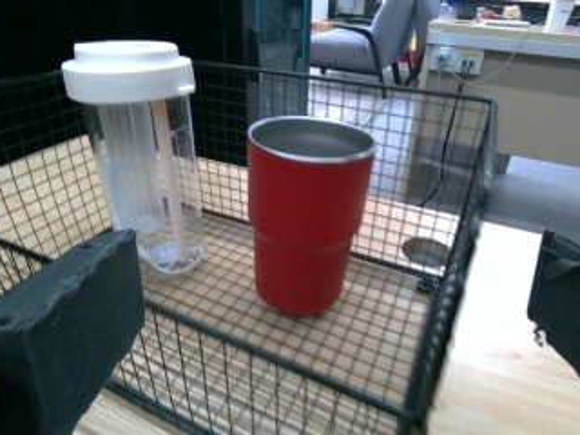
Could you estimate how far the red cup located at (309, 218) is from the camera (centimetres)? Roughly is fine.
24 cm

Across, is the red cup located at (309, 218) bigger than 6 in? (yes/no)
no

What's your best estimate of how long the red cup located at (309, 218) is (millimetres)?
146 mm

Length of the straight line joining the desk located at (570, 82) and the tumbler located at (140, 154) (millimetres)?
1473 mm

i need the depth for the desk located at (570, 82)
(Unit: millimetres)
1284 mm

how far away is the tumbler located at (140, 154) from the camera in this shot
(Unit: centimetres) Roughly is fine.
27 cm

